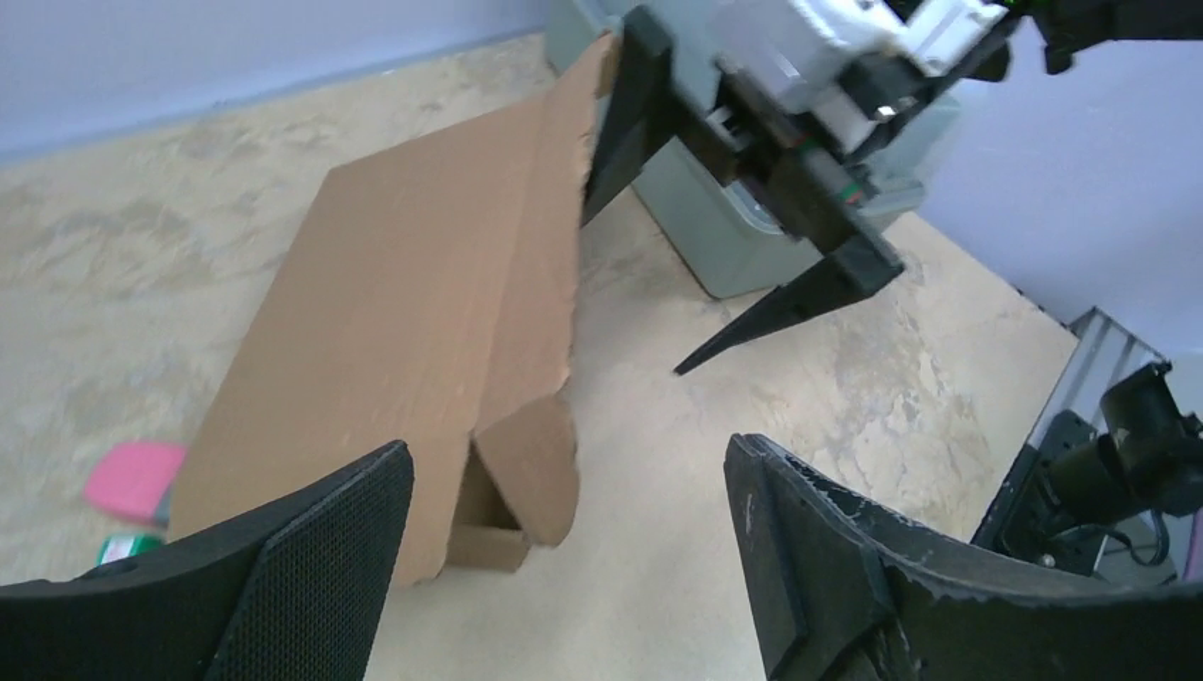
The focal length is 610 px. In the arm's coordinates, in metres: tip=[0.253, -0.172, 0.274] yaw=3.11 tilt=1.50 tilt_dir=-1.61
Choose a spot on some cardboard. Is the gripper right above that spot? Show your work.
Cardboard: at (407, 346)
Spot straight below the gripper: (493, 657)
Error right in the image ≈ -0.065 m
Error up in the image ≈ 0.109 m
Image right, in the arm's axes = (cos(yaw), sin(yaw)) = (cos(3.11), sin(3.11)) = (-1.000, 0.032)
Image up, in the arm's axes = (-sin(yaw), cos(yaw)) = (-0.032, -1.000)
Move = error right · image right + error up · image up = -0.065 · (-1.000, 0.032) + 0.109 · (-0.032, -1.000) = (0.062, -0.111) m
New position = tip + move = (0.253, -0.172) + (0.062, -0.111) = (0.315, -0.283) m
Length of the move = √(0.062² + (-0.111)²) = 0.127 m
Lined up (within 0.02 m)? 0.127 ≥ 0.02, so no
